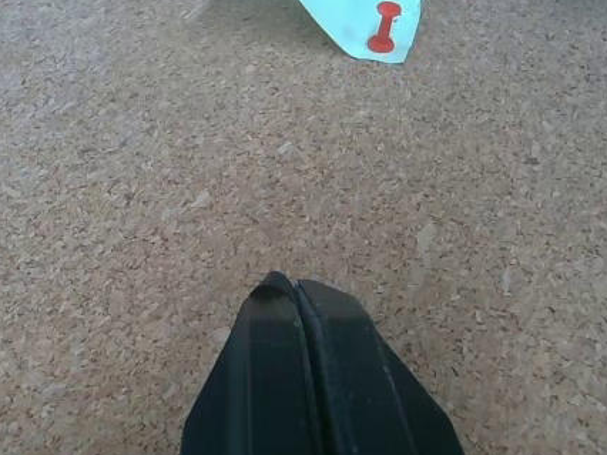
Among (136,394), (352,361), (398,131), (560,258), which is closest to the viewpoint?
(352,361)

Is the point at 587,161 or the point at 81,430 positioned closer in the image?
the point at 81,430

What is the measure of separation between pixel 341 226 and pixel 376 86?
0.051 m

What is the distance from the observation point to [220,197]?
12.6 cm

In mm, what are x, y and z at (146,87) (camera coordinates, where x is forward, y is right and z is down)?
(155, -44, -39)

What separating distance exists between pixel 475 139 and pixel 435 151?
11 mm

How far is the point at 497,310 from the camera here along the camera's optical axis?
0.351 feet

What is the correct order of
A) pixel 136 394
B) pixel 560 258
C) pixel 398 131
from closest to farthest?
1. pixel 136 394
2. pixel 560 258
3. pixel 398 131

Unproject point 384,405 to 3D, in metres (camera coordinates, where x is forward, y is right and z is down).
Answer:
(0.067, 0.010, 0.021)

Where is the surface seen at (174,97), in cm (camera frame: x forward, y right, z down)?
(15.2, -3.5, -3.5)

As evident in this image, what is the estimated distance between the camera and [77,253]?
11.5cm

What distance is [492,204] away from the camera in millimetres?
125

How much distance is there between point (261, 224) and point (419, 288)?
0.116ft

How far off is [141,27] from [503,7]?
0.113 metres

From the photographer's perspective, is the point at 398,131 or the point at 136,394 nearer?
the point at 136,394

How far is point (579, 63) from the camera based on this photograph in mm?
160

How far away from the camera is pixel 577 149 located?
13.7 centimetres

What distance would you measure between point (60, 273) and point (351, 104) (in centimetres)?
8.4

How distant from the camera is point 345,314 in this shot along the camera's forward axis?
0.276 ft

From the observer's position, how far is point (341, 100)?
0.150 meters

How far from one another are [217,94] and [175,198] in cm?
4.0

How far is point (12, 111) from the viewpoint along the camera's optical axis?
0.149 metres

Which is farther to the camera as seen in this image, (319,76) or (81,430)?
(319,76)
